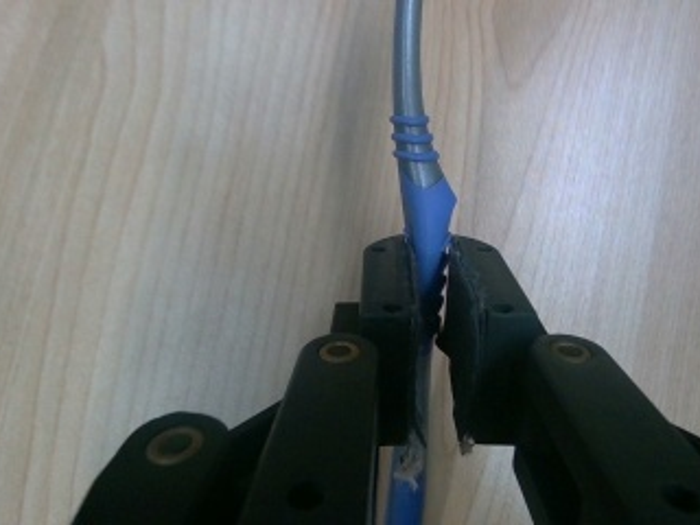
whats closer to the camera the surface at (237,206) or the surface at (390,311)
the surface at (390,311)
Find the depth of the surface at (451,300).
9.6 cm
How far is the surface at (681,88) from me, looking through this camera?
13.4 cm
